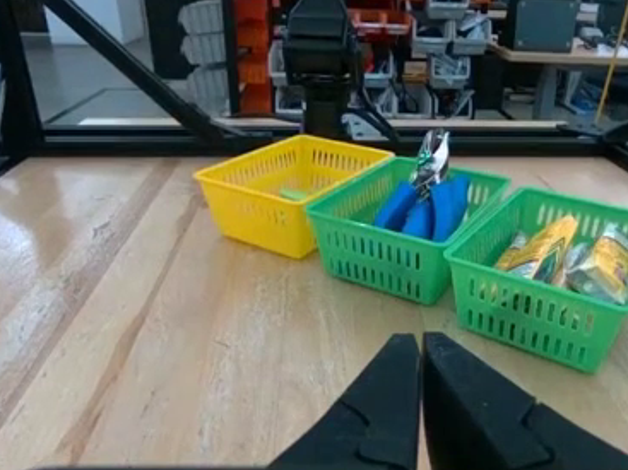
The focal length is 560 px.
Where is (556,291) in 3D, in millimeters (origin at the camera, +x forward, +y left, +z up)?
(296, -135, -31)

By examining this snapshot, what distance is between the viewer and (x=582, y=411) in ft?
0.94

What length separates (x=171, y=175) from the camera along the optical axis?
0.64 metres

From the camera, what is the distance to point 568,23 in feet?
6.93

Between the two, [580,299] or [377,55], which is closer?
[580,299]

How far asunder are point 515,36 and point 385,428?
2323 mm

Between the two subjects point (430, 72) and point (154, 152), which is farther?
point (430, 72)

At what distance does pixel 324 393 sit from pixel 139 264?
215 millimetres

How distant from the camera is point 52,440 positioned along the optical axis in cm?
28.5

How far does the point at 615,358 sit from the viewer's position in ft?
1.07

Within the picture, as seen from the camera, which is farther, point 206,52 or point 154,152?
point 206,52

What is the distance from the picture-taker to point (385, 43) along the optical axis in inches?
84.85

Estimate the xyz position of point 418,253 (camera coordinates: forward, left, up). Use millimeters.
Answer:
(356, -68, -12)

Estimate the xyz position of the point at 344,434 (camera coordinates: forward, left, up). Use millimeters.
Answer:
(64, -4, -24)

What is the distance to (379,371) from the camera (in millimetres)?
84

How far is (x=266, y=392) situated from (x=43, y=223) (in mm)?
325

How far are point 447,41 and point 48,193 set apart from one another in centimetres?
177.5

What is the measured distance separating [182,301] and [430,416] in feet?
1.09

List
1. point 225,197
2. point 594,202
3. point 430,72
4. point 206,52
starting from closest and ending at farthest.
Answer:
point 594,202, point 225,197, point 430,72, point 206,52

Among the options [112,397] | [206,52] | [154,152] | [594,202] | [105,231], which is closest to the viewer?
[112,397]

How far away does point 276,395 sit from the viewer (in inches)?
12.13

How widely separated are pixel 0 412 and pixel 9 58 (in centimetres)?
49.9

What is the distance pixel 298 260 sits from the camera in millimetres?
453
